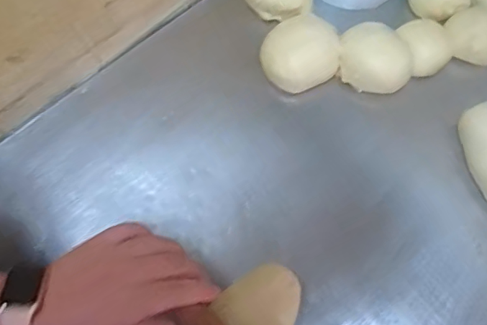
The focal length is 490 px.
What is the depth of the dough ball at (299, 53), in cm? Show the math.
Endpoints: (259, 54), (339, 54)
Actual size ≈ 8.2 cm
Size in the image = 339 - 259 = 80 px
Distance = focal length · actual size / size in the image = 490 · 8.2 / 80 = 50.2 cm
